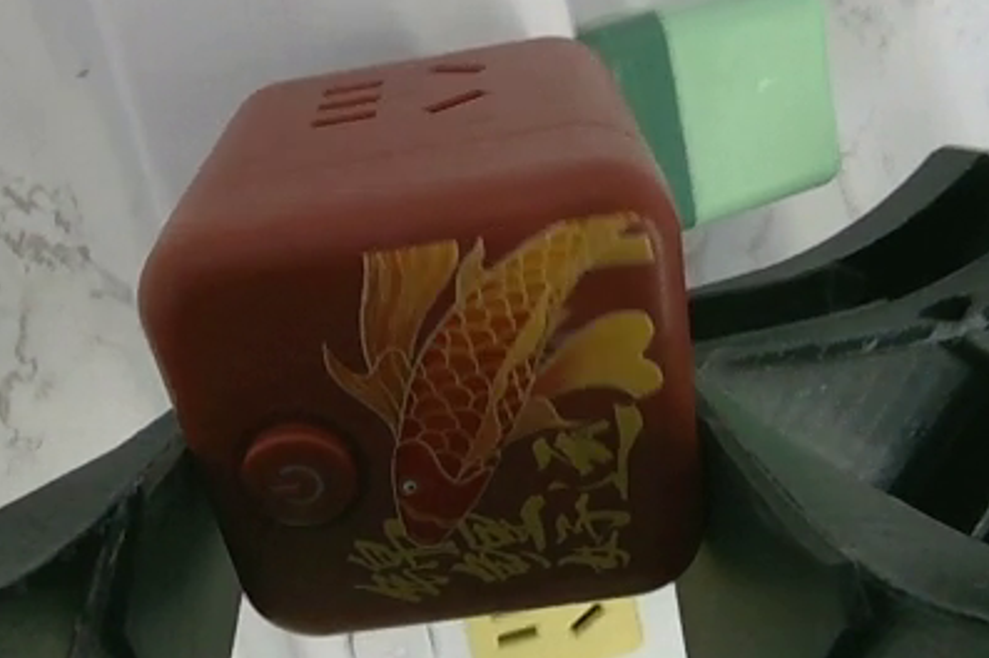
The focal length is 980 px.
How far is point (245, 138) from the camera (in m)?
0.121
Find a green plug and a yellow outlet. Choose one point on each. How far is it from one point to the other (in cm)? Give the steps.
Green plug: at (723, 81), depth ≈ 17.9 cm
Yellow outlet: at (531, 644), depth ≈ 19.4 cm
Difference across the image ≈ 11.4 cm
Depth difference = 19.4 - 17.9 = 1.5 cm
Straight-line distance = √(difference across the image² + depth difference²) = √(11.4² + 1.5²) = 11.5 cm
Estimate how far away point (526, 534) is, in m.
0.110
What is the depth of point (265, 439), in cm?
10.3
